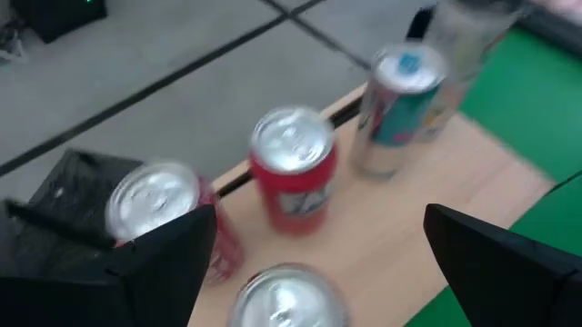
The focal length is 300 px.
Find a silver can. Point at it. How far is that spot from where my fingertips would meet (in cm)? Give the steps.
Where the fingertips would meet: at (321, 217), depth ≈ 11.0 cm
Silver can: at (411, 69), depth ≈ 21.4 cm
Forward = object depth − fingertip depth = 21.4 − 11.0 = 10.4 cm
Right of the fingertips ≈ 7.6 cm
Down from the fingertips ≈ -9.0 cm
Total distance = √(forward² + right² + down²) = √(10.4² + 7.6² + (-9.0)²) = 15.7 cm
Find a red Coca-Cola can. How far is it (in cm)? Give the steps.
Position in the image: (294, 146)
Edge pixels: (251, 171), (334, 171)
Size in pixels = 334 − 251 = 83 px
Actual size ≈ 5.6 cm
Depth = focal length × actual size / size in pixels = 300 × 5.6 / 83 = 20.2 cm
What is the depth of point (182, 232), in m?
0.081
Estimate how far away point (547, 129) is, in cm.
38.5
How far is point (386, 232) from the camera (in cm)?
28.3
